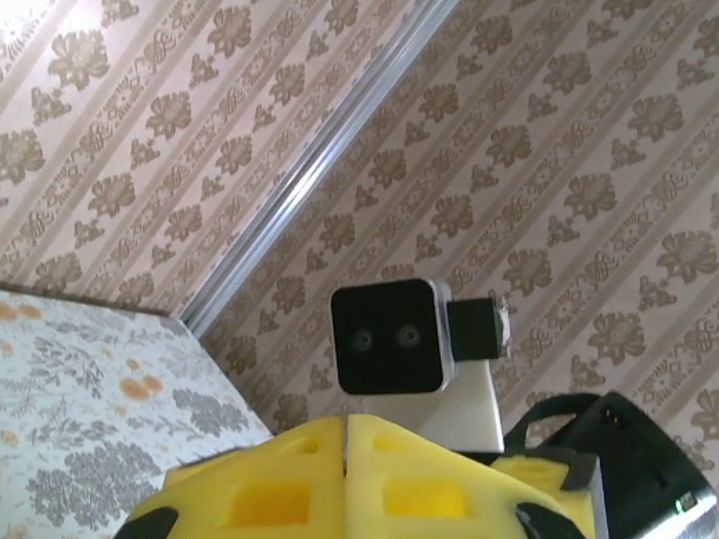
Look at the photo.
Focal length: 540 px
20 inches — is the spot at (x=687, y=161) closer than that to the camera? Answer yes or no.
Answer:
No.
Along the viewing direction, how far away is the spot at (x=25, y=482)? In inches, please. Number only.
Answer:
17.8
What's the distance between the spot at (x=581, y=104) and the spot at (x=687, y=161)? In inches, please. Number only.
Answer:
6.4
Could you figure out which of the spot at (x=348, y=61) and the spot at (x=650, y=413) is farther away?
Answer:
spot at (x=348, y=61)
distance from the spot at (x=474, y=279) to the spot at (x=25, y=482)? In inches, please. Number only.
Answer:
23.5
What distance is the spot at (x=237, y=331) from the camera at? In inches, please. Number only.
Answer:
37.6
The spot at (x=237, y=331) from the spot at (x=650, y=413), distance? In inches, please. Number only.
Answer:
25.2
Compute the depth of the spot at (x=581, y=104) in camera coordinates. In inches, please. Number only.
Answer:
31.0
